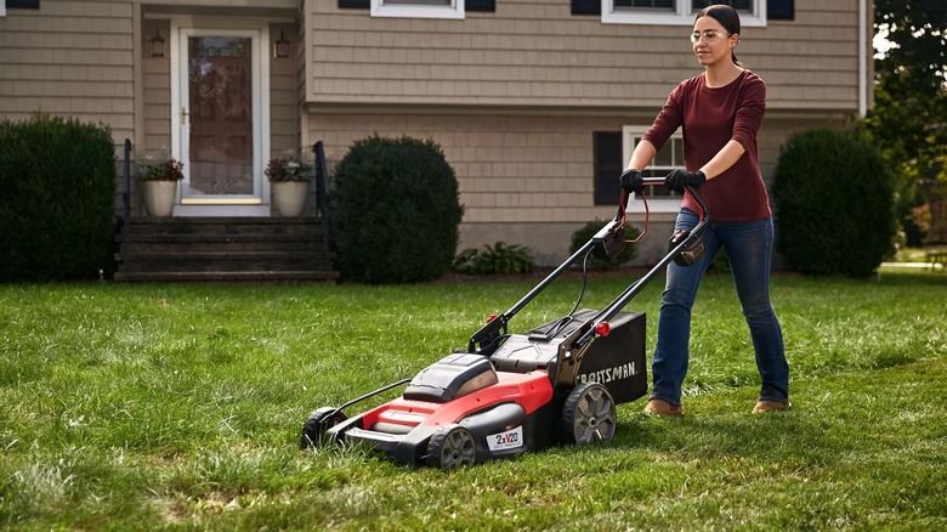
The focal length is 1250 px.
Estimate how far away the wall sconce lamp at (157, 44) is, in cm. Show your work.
Edge pixels: (157, 27), (158, 57)
True span: about 37.3 cm
Span in pixels = sqrt((158 - 157)^2 + (57 - 27)^2) = 30 px
Depth = focal length * true span / span in pixels = 1250 * 37.3 / 30 = 1554.2 cm
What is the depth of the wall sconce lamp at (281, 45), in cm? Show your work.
Edge pixels: (282, 29), (281, 58)
True span: about 37.1 cm
Span in pixels = sqrt((282 - 281)^2 + (58 - 29)^2) = 29 px
Depth = focal length * true span / span in pixels = 1250 * 37.1 / 29 = 1599.1 cm
